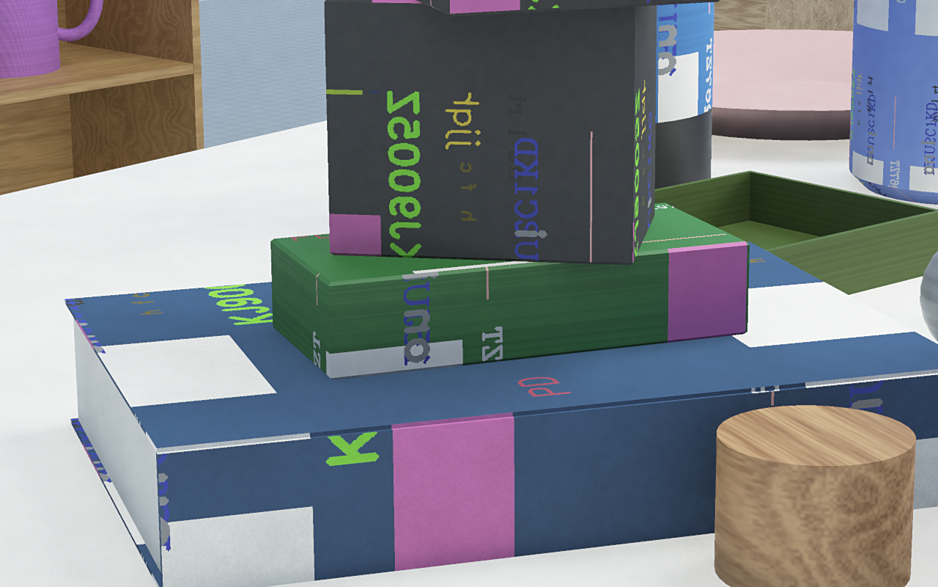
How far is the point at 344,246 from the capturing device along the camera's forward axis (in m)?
0.614

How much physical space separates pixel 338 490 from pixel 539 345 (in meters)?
0.076

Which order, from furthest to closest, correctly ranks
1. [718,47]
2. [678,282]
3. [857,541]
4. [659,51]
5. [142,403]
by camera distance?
[718,47] > [659,51] > [678,282] > [142,403] > [857,541]

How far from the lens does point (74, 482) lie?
24.93 inches

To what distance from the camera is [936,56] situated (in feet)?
3.009

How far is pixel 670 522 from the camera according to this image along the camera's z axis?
0.589 m

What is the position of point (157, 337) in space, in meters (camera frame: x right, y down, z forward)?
(-0.079, 0.011, 0.636)

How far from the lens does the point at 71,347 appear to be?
2.478ft

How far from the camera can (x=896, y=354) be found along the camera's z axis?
2.018ft

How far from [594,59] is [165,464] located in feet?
0.463

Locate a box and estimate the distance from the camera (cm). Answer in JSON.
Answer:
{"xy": [505, 301], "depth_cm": 60.7}

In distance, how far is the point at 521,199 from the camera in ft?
1.981

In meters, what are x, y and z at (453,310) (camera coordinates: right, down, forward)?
(-0.004, 0.004, 0.603)

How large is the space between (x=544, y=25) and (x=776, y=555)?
0.454ft

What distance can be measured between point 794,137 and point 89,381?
0.475 m

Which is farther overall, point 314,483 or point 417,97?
point 417,97

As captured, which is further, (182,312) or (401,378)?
(182,312)

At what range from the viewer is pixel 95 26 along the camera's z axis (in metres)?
2.071
